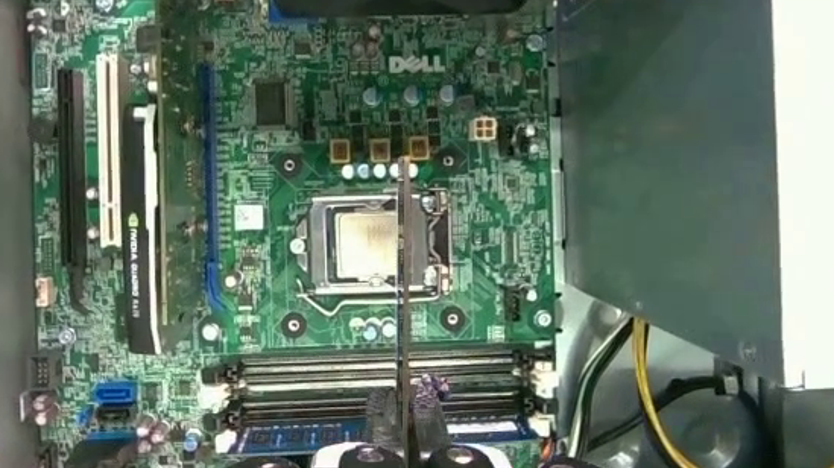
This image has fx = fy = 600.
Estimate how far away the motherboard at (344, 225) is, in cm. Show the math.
Actual span ≈ 24.2 cm
Edges: (36, 222), (551, 228)
Span in the image = √((551 − 36)² + (228 − 222)²) = 515 px
Distance from the camera = focal length × actual span / span in the image = 600 × 24.2 / 515 = 28.2 cm
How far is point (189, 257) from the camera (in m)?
0.239
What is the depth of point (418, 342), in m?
0.286
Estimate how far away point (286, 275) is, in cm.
28.3
